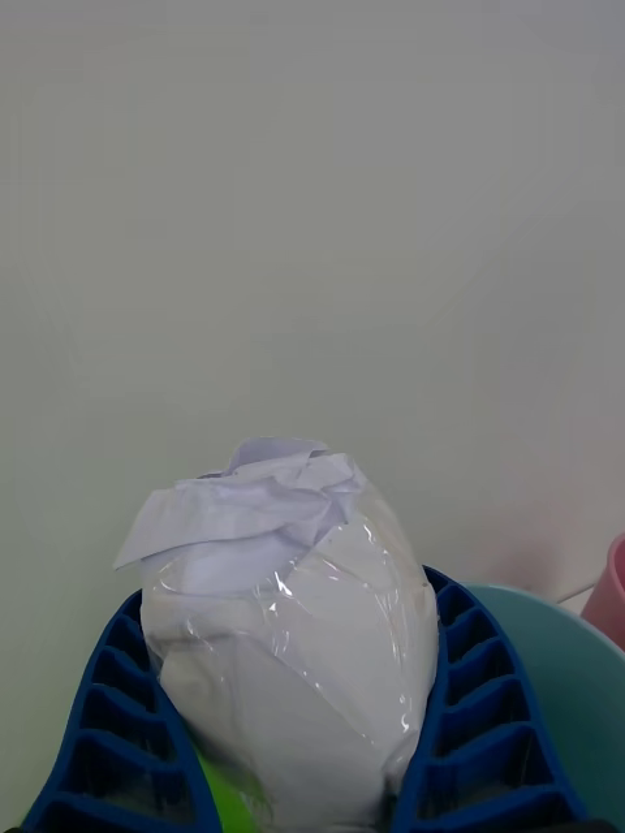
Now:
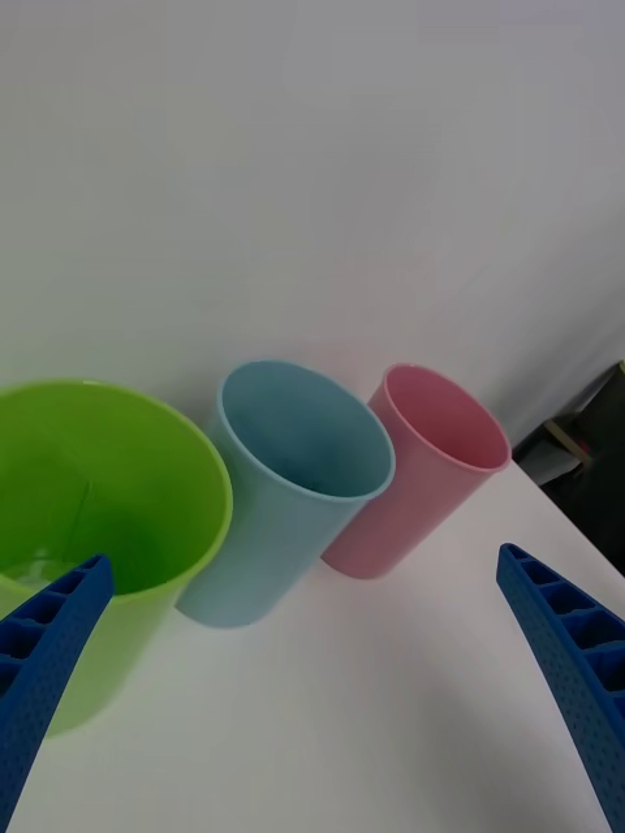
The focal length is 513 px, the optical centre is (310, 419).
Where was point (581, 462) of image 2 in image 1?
out of view
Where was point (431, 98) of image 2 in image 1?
[573, 193]
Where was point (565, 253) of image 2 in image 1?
out of view
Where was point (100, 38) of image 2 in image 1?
[138, 284]
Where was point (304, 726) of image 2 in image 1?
out of view
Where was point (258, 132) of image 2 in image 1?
[356, 312]
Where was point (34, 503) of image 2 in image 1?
out of view
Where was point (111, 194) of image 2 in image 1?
[191, 443]
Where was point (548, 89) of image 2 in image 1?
out of view
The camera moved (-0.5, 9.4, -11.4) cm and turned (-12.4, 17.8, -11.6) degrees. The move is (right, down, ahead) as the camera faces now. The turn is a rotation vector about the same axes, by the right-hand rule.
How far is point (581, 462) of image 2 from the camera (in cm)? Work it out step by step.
Match in image 1: out of view, so can't triangulate
Estimated depth ≈ 160.6 cm
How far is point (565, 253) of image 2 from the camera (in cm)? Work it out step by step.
Match in image 1: out of view, so can't triangulate
Estimated depth ≈ 82.9 cm
